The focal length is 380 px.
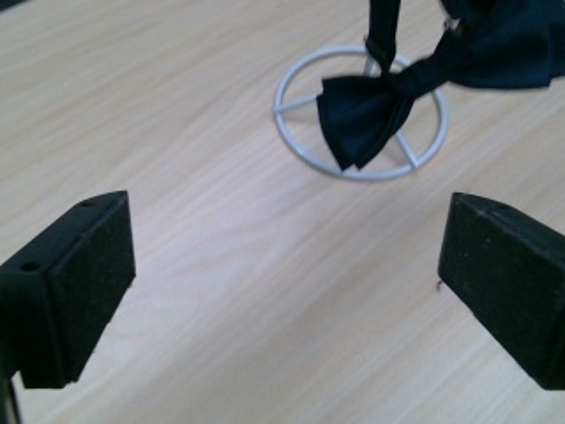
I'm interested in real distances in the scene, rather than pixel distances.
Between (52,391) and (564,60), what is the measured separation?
1.049ft

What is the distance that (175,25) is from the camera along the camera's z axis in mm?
356

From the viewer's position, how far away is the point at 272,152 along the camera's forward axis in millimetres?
295

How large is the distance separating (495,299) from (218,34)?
0.340 metres

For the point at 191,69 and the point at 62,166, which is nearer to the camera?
the point at 62,166

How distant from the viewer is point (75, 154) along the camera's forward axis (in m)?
0.291

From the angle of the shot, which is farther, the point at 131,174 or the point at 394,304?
the point at 131,174

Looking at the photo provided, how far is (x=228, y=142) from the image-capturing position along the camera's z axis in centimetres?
29.9

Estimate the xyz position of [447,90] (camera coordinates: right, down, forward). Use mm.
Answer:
(137, -101, 325)

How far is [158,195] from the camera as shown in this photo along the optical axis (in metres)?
0.277

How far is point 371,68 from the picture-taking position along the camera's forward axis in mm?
295

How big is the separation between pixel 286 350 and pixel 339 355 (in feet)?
0.105

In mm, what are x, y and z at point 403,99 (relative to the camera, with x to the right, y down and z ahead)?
(60, -56, 193)

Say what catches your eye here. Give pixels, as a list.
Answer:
- black bow tie (382, 112)

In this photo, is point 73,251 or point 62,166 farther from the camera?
point 62,166

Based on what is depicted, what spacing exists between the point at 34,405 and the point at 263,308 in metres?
0.146

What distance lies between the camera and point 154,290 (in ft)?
0.810

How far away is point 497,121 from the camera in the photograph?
31.3 centimetres
